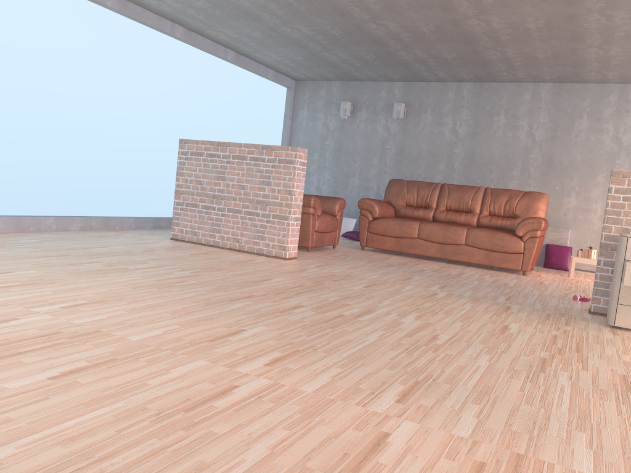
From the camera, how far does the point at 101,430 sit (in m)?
1.40

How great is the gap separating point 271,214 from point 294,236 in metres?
0.31

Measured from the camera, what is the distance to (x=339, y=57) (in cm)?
727

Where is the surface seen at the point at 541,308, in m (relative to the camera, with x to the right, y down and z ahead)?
(1.65, 0.53, 3.98)

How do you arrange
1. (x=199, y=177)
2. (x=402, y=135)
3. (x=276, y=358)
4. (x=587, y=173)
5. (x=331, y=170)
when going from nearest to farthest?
1. (x=276, y=358)
2. (x=199, y=177)
3. (x=587, y=173)
4. (x=402, y=135)
5. (x=331, y=170)

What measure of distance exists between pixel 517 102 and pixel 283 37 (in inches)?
134

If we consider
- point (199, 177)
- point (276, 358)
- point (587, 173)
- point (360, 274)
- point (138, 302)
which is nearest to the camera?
point (276, 358)

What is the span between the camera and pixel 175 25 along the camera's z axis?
21.4ft

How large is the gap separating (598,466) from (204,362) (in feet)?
4.27

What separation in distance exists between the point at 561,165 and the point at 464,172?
1286 millimetres

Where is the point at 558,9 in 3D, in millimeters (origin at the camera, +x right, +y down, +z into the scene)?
(2118, -1978, 4761)

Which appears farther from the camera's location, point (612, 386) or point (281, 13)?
point (281, 13)

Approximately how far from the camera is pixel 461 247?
6279 mm

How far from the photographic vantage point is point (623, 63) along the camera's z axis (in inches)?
241

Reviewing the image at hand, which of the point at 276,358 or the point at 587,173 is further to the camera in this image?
the point at 587,173

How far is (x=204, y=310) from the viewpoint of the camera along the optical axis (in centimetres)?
281

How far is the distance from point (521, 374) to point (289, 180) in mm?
3195

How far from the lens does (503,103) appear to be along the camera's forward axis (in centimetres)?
769

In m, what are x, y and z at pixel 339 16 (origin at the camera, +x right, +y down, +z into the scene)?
(0.24, -2.25, 5.61)

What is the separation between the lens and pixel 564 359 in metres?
2.61

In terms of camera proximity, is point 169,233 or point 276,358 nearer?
point 276,358

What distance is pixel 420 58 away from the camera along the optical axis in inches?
271

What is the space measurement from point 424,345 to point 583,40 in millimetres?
4427
